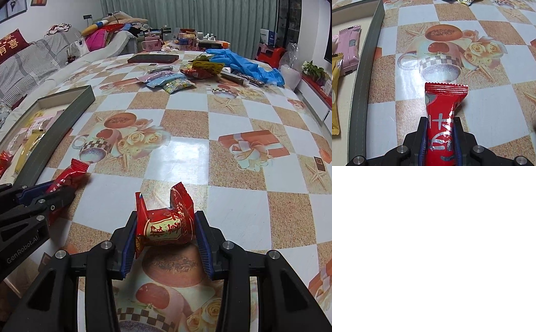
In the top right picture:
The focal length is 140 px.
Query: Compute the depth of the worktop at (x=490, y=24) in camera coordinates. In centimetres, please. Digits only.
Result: 21.2
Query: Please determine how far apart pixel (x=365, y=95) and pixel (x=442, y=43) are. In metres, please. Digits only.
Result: 0.114
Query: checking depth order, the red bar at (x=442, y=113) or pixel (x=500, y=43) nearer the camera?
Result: red bar at (x=442, y=113)
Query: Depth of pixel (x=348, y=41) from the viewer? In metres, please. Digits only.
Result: 0.164
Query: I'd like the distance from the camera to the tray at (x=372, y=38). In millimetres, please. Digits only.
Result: 162
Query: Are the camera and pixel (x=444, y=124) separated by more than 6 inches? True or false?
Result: false
